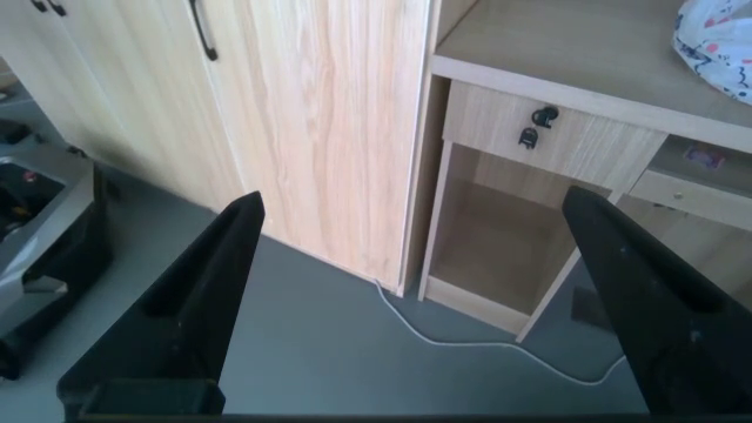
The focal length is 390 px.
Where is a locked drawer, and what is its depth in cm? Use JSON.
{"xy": [593, 148], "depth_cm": 55.0}
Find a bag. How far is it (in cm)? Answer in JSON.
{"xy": [713, 25], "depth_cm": 48.4}
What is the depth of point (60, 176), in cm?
98.3
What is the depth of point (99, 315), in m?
0.98
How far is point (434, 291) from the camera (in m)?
1.01
